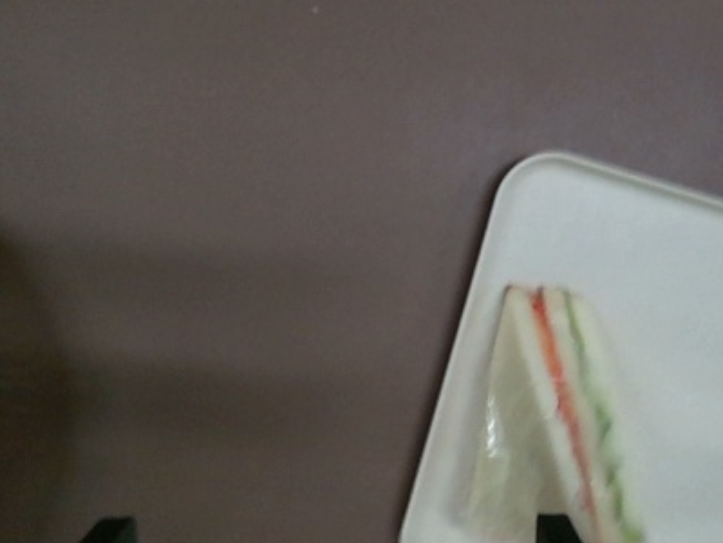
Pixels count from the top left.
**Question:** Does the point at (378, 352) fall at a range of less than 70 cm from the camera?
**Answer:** Yes

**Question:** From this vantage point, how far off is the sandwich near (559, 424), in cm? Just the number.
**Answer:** 40.7

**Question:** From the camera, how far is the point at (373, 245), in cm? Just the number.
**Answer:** 40.2

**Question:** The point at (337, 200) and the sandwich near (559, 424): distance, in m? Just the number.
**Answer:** 0.185

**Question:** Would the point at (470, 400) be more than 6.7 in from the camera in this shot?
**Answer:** Yes

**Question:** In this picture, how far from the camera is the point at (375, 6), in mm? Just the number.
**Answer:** 388

